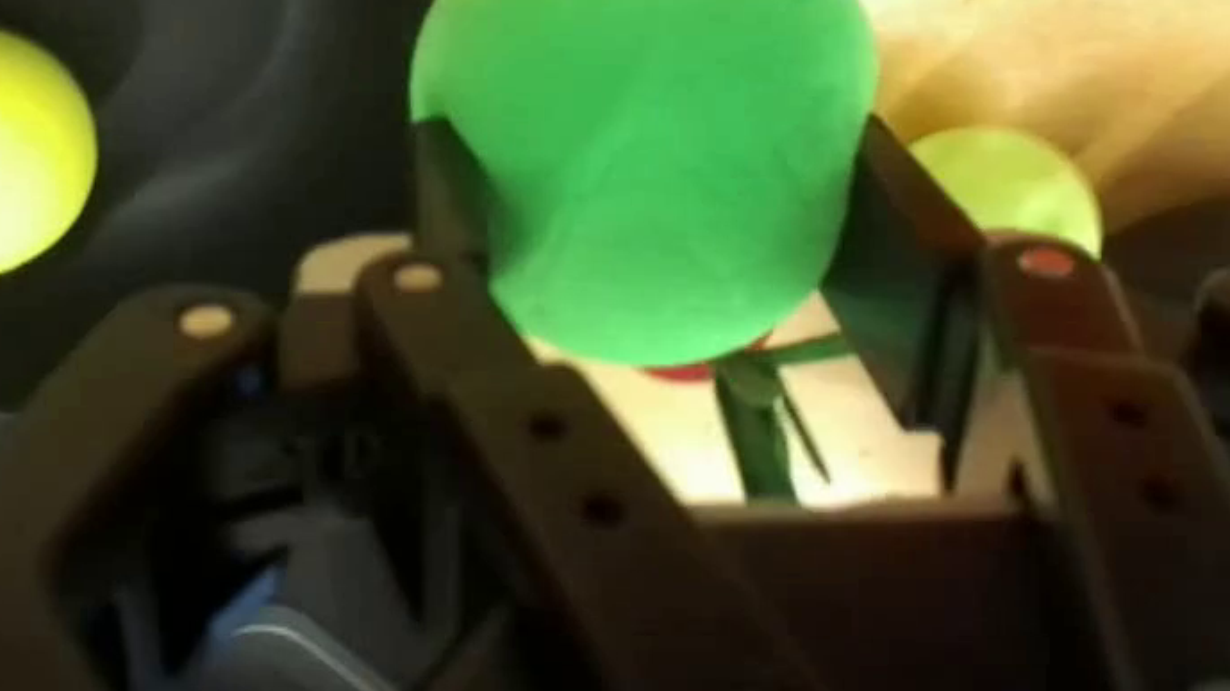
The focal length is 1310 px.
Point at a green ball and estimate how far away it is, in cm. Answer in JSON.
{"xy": [645, 63], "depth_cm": 14.7}
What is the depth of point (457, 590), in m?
0.101
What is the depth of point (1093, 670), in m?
0.072
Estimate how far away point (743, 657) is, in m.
0.071
